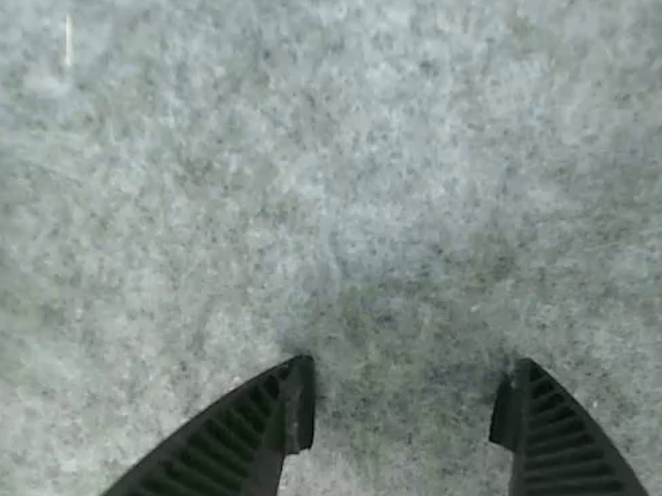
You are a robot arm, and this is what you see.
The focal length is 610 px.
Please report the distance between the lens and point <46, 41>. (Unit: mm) 106
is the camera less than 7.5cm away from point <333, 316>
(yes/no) no
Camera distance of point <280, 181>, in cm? 11.2
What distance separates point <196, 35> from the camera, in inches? 4.2
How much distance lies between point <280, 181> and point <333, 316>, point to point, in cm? 2.8
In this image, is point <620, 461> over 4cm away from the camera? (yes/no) yes
